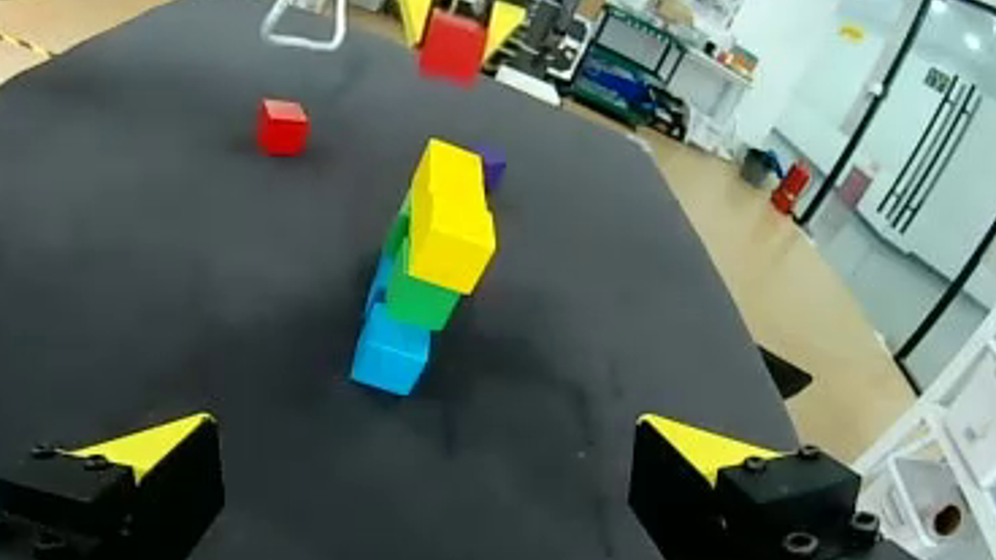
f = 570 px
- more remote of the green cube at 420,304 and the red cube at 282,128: red cube
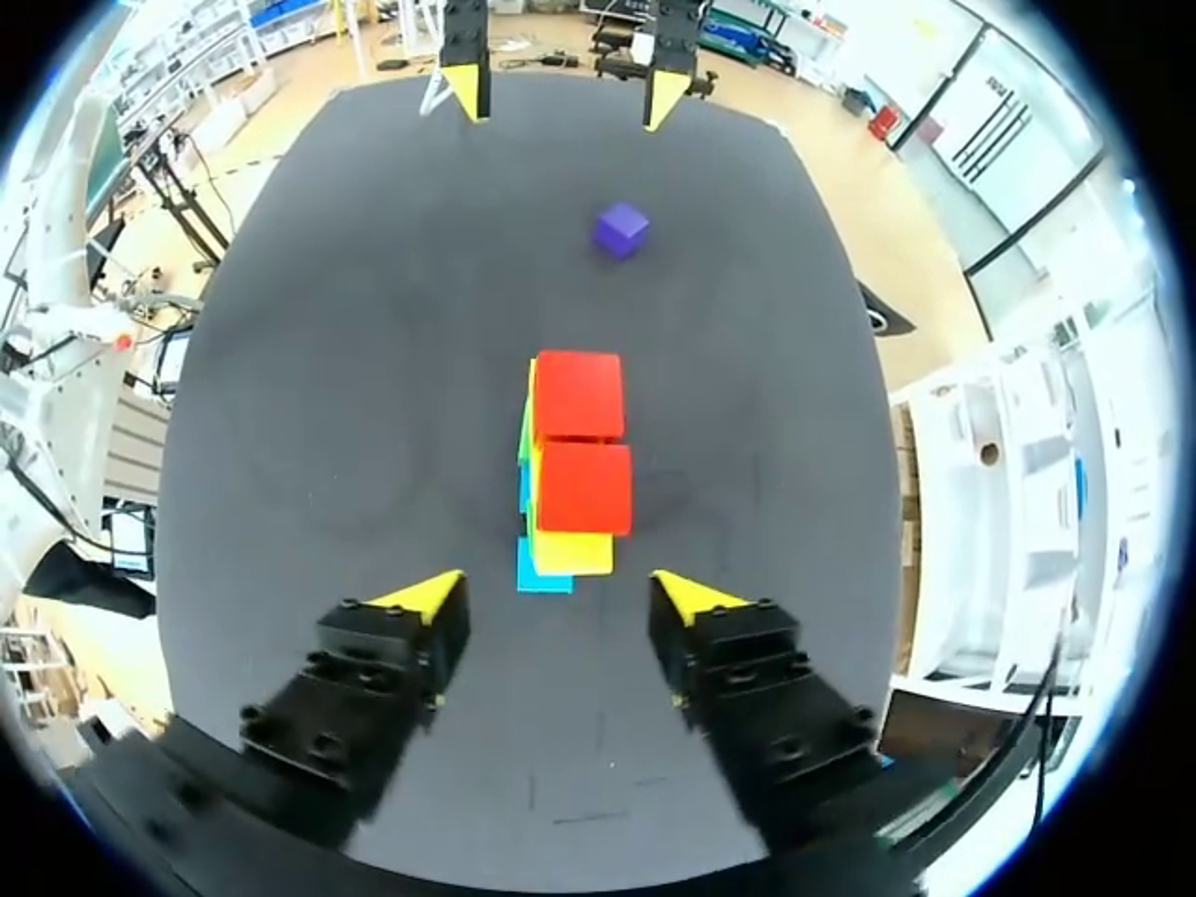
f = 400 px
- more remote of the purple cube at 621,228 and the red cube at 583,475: purple cube
